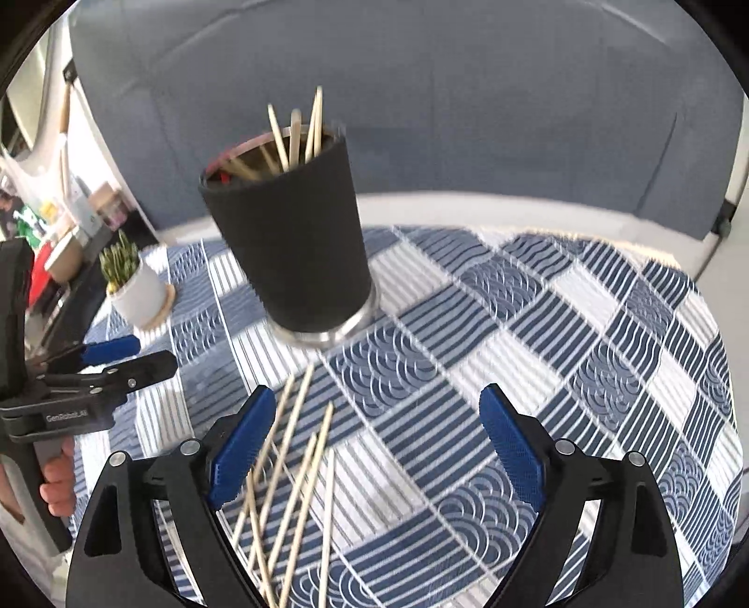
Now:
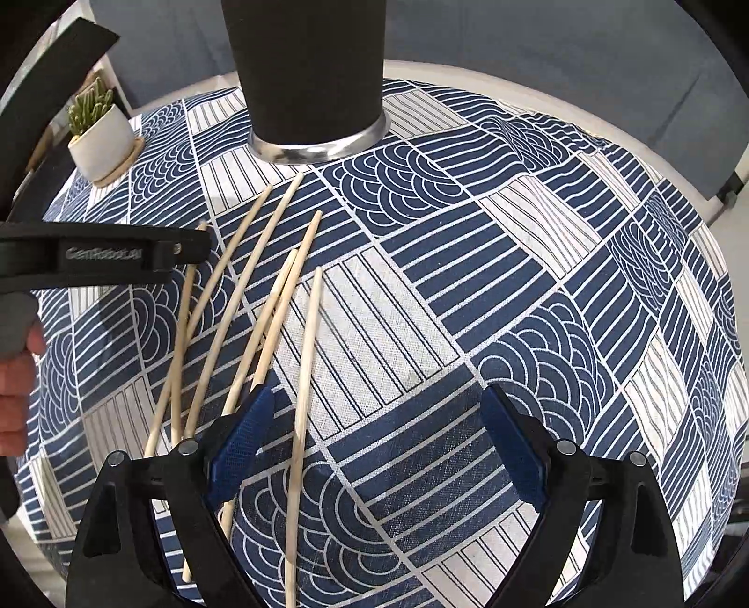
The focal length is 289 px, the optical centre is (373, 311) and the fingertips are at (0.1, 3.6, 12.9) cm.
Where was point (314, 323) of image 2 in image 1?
[332, 484]
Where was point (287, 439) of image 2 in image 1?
[319, 550]
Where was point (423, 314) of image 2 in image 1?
[401, 479]
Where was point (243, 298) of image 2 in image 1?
[283, 465]
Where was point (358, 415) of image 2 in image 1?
[361, 537]
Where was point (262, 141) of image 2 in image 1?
[278, 325]
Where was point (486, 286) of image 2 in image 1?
[449, 451]
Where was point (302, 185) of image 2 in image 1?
[314, 377]
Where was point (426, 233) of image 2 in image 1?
[406, 414]
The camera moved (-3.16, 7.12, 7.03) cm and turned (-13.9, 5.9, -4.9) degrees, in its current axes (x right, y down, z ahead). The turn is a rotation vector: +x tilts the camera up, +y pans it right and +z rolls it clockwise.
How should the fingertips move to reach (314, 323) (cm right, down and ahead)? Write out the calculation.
Match in image 1: (332, 484)
Lens distortion: too large to triangulate
Depth ≈ 13.3 cm
Right of the camera = (x − centre x) × depth ÷ focal length = (314 − 373) × 13.3 ÷ 289 = -2.7 cm
Down from the camera = (y − centre y) × depth ÷ focal length = (323 − 311) × 13.3 ÷ 289 = 0.6 cm
From the fingertips = (right, down, depth) − fingertips = (-2.7, 0.6, 13.3) − (0.1, 3.6, 12.9) = (-2.8, -3.0, 0.4) cm
Is that point where the fingertips would close? no
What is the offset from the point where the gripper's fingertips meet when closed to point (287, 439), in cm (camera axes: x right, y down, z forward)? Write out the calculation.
Match in image 1: (319, 550)
Lens distortion: too large to triangulate
Depth ≈ 11.1 cm
Right of the camera ≈ -3.7 cm
Down from the camera ≈ 5.5 cm
From the fingertips = (right, down, depth) − fingertips = (-3.7, 5.5, 11.1) − (0.1, 3.6, 12.9) = (-3.8, 1.9, -1.8) cm
Is that point where the fingertips would close? maybe
